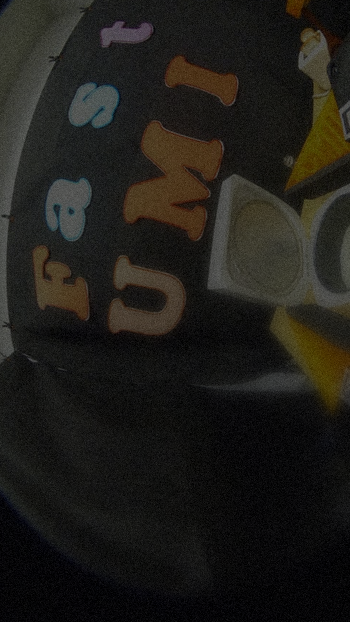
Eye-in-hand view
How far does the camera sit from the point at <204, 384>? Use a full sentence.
Looking through the camera, the point at <204, 384> is about 103.7 centimetres away.
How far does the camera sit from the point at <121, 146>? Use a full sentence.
From the viewpoint of this photo, the point at <121, 146> is 60.5 centimetres away.
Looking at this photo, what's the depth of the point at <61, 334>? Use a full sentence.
Along the camera's viewing axis, the point at <61, 334> is 95.8 centimetres out.
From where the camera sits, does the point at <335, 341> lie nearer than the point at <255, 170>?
yes
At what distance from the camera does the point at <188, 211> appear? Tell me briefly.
The point at <188, 211> is at a depth of 70.2 centimetres.
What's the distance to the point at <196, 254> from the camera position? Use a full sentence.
The image puts the point at <196, 254> at a depth of 77.6 centimetres.
